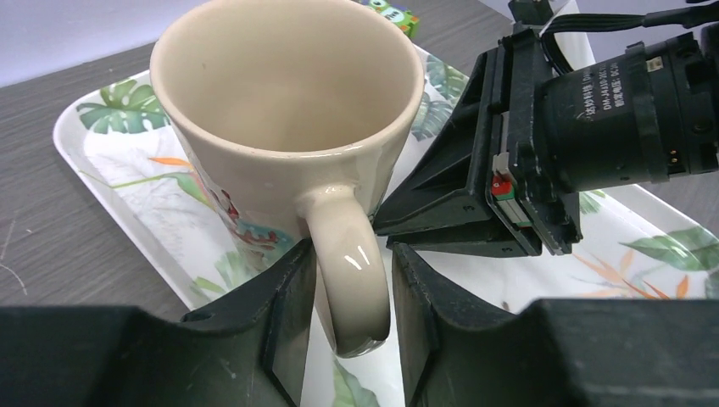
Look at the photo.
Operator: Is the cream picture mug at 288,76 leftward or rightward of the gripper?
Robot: left
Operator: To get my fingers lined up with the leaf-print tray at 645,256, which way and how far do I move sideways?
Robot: right by 0.222 m
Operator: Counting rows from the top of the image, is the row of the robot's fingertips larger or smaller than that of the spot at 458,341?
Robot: smaller
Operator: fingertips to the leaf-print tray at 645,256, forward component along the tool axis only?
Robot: 0.066 m
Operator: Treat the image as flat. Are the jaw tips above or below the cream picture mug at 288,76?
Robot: below
